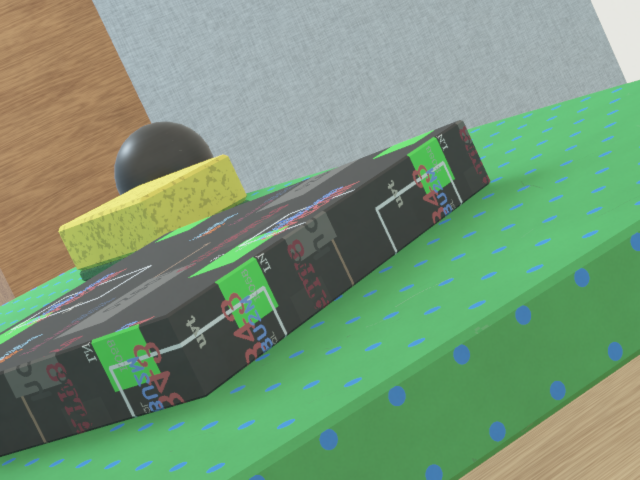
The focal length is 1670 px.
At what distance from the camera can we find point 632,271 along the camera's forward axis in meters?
0.42

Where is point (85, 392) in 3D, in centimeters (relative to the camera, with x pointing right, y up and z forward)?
(-6.9, -4.5, 48.8)

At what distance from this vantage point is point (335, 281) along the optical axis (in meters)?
0.52

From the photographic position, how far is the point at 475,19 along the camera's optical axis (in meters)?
5.02

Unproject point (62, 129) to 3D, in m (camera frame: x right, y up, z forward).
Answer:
(-0.330, 0.142, 2.138)

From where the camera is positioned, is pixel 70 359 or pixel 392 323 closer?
pixel 392 323

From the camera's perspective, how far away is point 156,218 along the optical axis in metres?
0.86

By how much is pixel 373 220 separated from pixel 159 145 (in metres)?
0.47

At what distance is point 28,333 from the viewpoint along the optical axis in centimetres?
56.9

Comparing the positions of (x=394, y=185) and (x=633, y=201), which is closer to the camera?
(x=633, y=201)

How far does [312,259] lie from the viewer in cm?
51.4

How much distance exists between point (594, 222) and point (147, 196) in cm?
44.0

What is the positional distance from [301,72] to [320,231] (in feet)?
12.80

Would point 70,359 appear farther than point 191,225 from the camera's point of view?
No

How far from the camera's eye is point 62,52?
7.052ft

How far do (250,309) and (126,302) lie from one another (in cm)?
5.9

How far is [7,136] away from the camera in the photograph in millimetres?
2101
